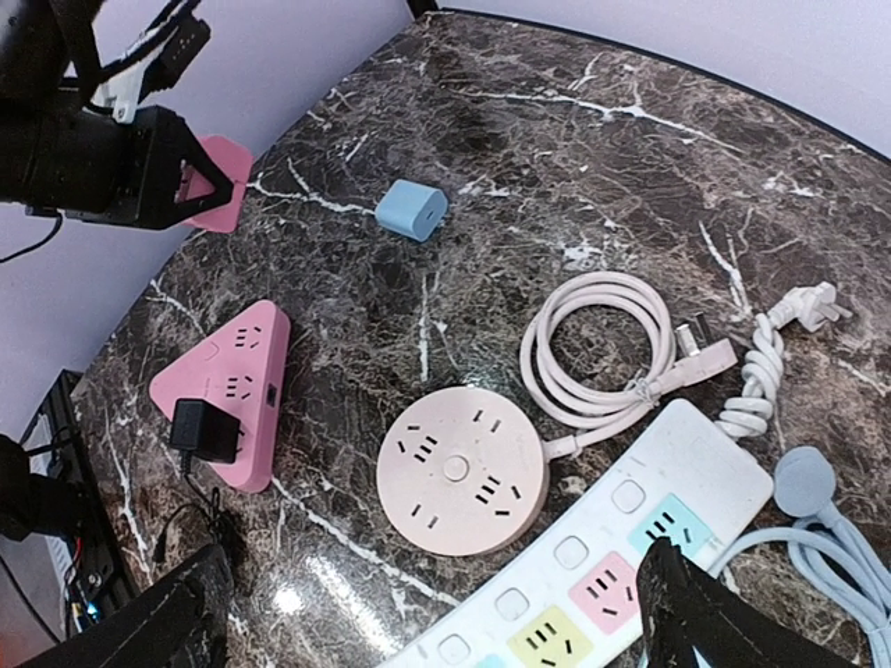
Suppose the pink socket @ (230, 384) gets nudged to the right in the picture; would it end up more centred? Yes
If only the right half of the picture were kept, would the black plug @ (206, 427) be cropped out? Yes
